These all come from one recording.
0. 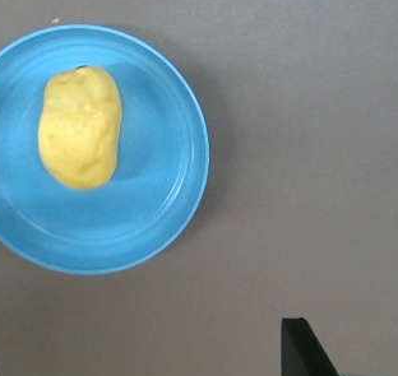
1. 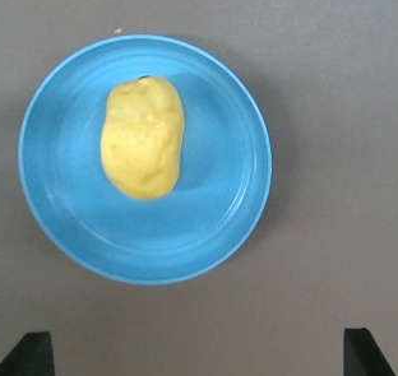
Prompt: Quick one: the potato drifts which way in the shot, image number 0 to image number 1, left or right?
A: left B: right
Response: B: right

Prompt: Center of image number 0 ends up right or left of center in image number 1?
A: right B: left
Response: A: right

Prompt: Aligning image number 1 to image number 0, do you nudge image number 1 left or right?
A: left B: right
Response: A: left

